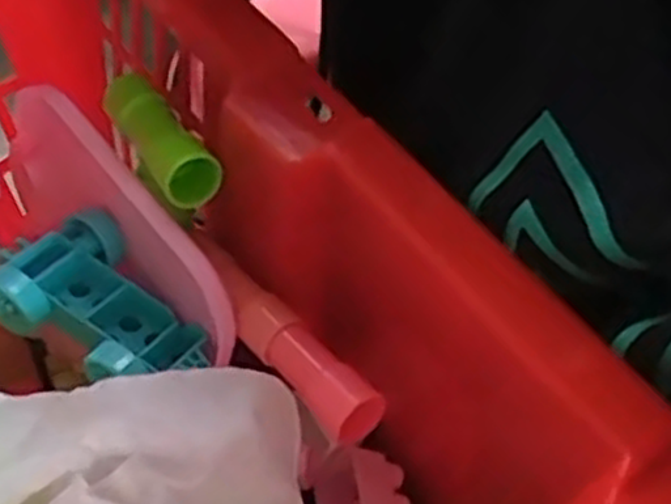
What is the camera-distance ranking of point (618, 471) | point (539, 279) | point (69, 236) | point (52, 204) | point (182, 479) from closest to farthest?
point (618, 471) → point (539, 279) → point (182, 479) → point (69, 236) → point (52, 204)

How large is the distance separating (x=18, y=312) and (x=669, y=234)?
20.8cm

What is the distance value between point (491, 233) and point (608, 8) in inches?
2.61

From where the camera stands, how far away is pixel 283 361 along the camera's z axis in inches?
11.36

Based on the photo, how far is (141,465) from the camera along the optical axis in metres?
0.267

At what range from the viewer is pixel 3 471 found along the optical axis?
0.245 meters

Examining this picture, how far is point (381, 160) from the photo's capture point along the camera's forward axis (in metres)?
0.264

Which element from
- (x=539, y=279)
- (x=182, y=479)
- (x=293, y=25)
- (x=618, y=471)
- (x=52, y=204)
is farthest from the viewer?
(x=293, y=25)

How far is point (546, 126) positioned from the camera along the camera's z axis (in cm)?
23.6

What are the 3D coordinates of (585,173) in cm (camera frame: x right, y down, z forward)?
(5.9, -1.8, 22.5)

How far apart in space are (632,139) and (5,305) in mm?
207

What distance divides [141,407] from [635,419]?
0.130 m

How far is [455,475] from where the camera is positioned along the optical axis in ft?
0.963

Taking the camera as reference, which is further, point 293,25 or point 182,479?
point 293,25

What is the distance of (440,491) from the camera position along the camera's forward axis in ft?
1.007

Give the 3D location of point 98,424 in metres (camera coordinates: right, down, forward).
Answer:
(-0.065, 0.048, 0.254)

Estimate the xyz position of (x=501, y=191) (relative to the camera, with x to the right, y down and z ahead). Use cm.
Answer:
(4.3, -1.5, 24.7)

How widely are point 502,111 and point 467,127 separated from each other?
0.042 ft

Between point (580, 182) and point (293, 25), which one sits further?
point (293, 25)

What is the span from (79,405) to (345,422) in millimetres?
76

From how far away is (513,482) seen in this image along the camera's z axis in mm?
270

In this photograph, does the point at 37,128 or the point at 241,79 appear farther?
the point at 37,128

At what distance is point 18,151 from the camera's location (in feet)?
1.184
